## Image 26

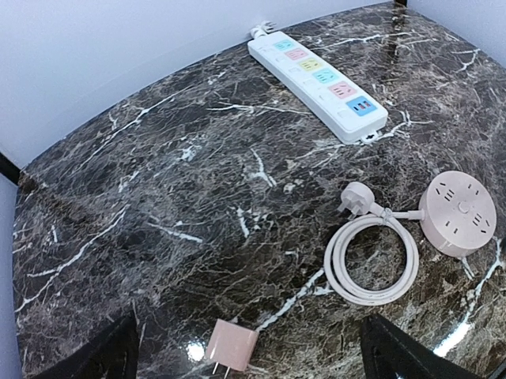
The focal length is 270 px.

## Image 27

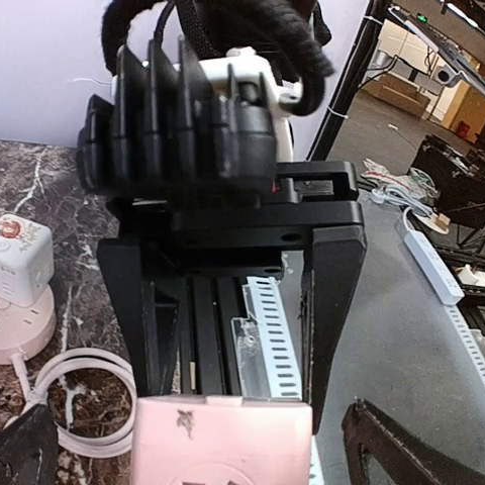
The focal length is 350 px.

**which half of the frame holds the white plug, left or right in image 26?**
Right.

